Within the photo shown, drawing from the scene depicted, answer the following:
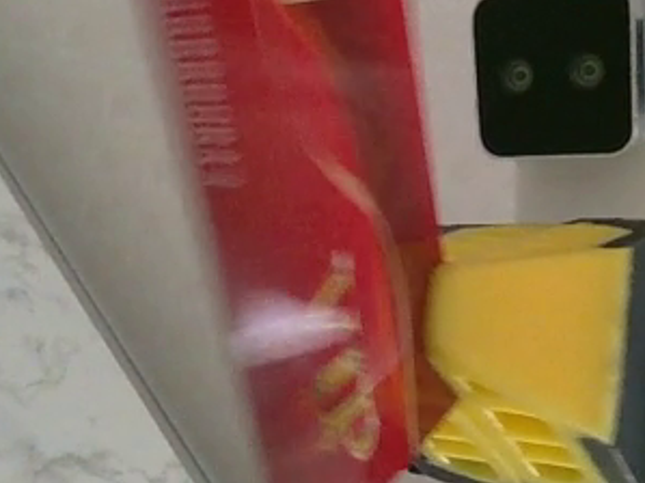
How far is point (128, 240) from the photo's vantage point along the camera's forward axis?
77.3 centimetres

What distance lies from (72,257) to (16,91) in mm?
151

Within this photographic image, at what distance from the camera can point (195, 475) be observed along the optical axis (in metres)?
0.717

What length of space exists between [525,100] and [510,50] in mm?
13

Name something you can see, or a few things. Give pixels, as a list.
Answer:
- red card (285, 169)

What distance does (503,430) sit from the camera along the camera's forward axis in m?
0.144

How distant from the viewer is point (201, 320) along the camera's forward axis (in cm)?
76.8

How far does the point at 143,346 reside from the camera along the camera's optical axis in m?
0.780

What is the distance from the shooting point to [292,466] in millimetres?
100

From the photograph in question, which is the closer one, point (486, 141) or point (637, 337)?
point (637, 337)

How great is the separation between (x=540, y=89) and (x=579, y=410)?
10.3cm

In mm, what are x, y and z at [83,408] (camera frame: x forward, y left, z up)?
(608, 166, -118)

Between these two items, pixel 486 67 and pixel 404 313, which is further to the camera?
pixel 486 67

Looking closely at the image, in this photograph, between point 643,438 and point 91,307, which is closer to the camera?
point 643,438

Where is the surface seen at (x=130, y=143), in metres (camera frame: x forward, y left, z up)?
(0.763, 0.164, 0.084)

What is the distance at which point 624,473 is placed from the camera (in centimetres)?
14.3

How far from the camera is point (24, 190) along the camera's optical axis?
77.4 centimetres

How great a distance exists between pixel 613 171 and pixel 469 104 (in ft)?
1.618
